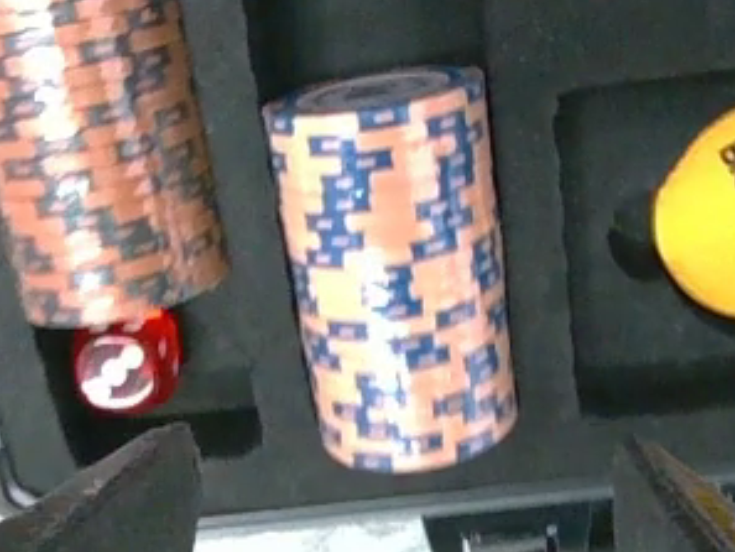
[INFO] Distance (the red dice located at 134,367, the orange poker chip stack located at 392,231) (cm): 6.8
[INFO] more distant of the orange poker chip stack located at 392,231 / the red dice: red dice
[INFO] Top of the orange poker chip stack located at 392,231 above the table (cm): 7.0
